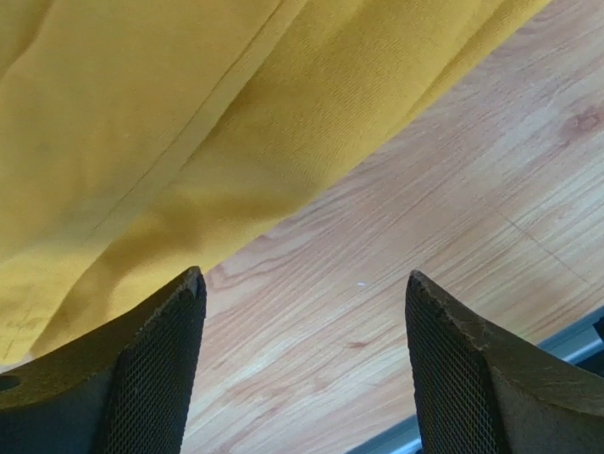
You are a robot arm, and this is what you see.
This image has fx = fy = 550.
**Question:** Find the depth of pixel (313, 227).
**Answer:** 18.4cm

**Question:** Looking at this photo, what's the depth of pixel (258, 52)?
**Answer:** 12.0cm

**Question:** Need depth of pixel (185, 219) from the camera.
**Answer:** 16.2cm

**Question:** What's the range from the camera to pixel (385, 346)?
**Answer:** 25.1cm

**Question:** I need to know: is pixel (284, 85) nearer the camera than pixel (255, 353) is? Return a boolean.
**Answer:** True

